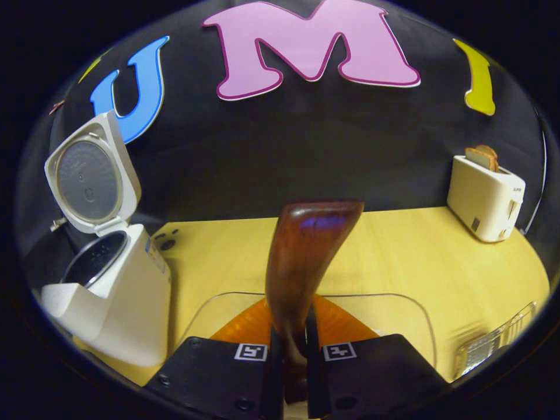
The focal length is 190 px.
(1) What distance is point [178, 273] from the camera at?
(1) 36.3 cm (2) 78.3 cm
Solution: 1
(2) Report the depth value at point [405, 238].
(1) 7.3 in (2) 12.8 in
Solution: 2
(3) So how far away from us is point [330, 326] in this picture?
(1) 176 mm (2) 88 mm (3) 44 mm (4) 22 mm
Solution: 2
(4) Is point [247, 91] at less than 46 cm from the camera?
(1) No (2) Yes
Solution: 2
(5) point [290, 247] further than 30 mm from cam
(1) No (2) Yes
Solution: 2
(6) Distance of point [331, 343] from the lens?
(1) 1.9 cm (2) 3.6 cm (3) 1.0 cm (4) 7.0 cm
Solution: 4
